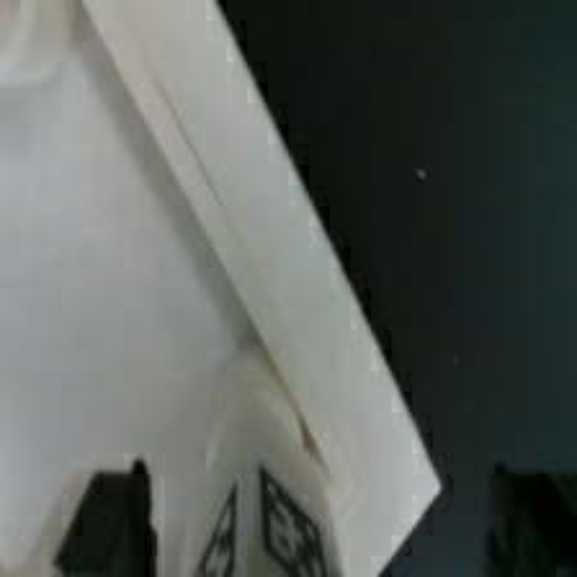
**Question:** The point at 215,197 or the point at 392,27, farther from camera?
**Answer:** point at 392,27

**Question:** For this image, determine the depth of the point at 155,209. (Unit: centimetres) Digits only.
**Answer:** 14.6

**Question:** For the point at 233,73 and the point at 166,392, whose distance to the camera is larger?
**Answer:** point at 166,392

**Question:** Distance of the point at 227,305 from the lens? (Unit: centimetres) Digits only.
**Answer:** 15.3

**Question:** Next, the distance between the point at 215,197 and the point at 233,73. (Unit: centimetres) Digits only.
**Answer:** 2.1

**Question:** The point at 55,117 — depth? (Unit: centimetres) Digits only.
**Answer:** 13.9

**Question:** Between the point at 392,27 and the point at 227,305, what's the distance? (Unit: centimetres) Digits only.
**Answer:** 8.2

